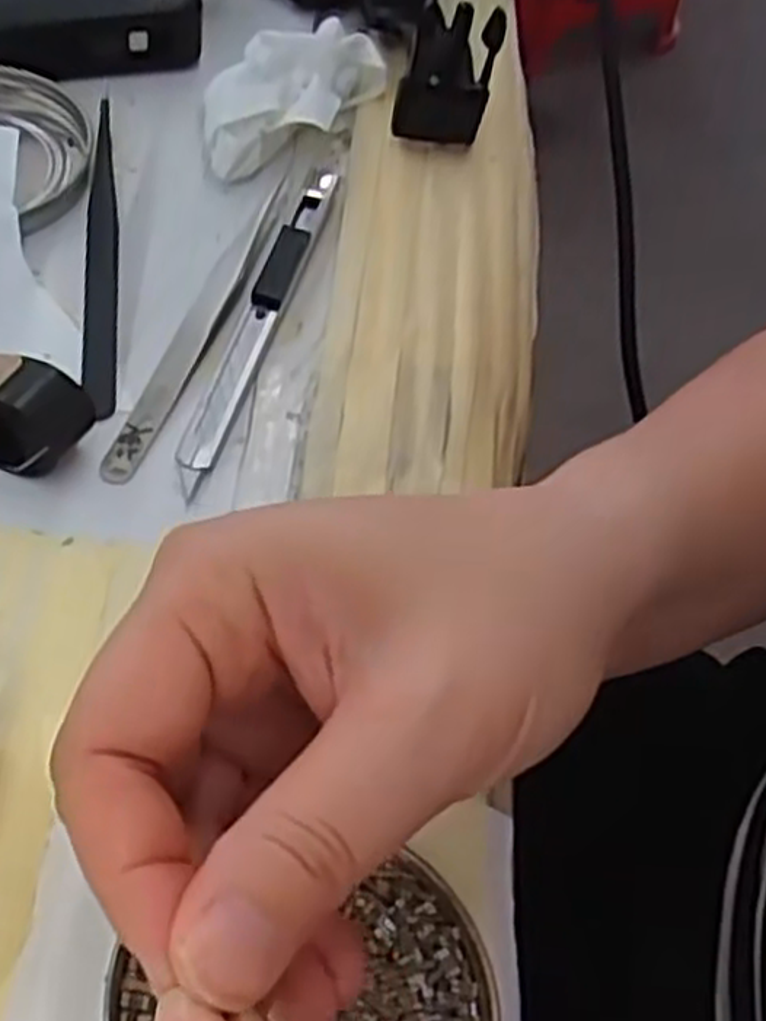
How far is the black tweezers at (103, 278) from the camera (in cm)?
32.1
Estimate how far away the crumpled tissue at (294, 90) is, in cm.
35.8
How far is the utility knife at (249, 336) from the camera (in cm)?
31.7
